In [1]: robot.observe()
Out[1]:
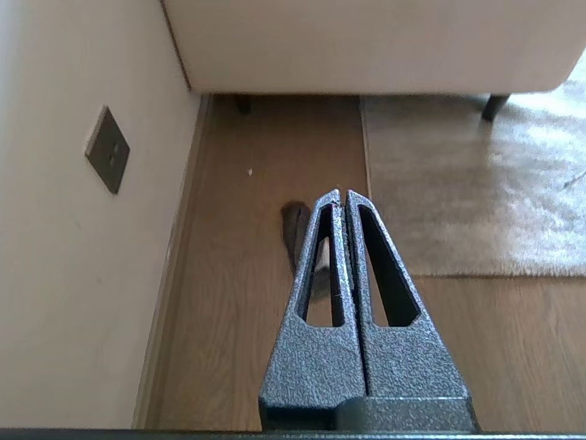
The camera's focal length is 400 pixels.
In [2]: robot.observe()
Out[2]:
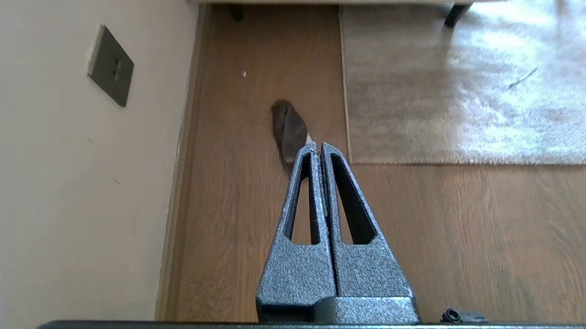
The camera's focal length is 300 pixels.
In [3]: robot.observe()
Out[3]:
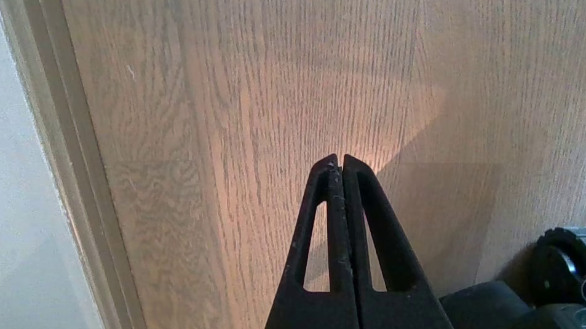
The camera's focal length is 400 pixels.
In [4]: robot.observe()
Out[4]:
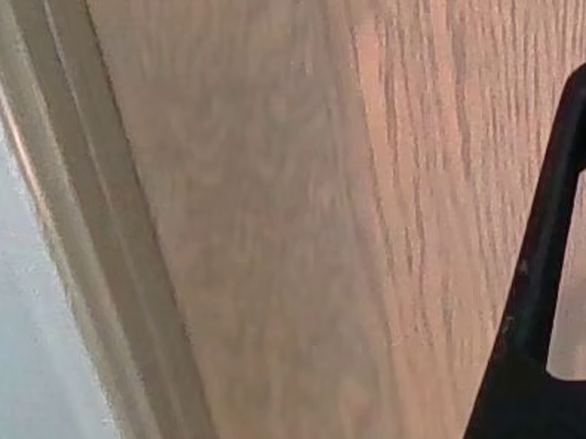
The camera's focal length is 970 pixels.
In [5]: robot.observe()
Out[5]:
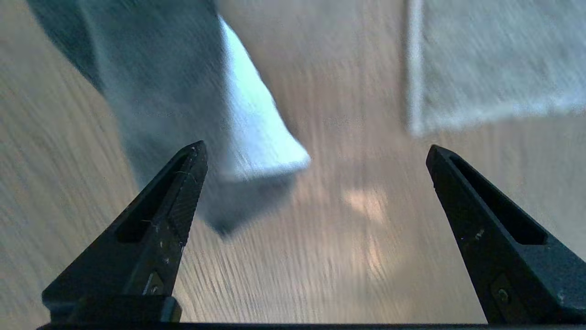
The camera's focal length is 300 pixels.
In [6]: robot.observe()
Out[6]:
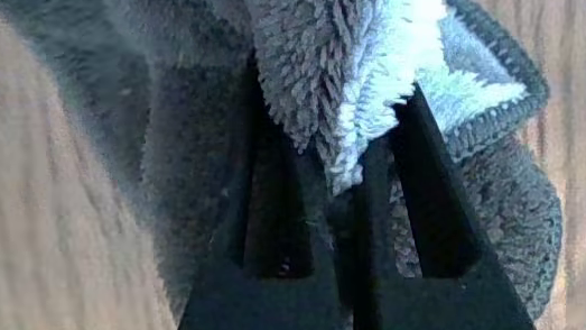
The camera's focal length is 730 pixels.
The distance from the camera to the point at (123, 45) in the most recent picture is 0.146 m.
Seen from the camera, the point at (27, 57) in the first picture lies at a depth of 0.384 m.
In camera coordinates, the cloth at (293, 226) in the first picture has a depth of 0.856 m.
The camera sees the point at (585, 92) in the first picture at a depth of 1.092 m.
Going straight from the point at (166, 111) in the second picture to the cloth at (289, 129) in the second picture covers 0.290 m.
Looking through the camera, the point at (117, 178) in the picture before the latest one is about 0.204 m away.
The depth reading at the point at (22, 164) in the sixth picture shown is 0.164 m.
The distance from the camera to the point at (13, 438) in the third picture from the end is 0.541 m.
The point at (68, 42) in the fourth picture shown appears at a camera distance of 0.520 m.
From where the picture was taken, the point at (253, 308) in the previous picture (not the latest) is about 0.279 m away.
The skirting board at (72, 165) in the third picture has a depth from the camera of 0.440 m.
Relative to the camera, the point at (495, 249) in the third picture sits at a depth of 0.543 m.
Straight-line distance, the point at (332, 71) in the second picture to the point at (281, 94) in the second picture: 0.166 m.
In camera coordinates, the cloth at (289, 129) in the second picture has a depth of 0.756 m.
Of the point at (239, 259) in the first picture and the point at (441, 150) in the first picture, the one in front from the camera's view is the point at (239, 259) in the first picture.
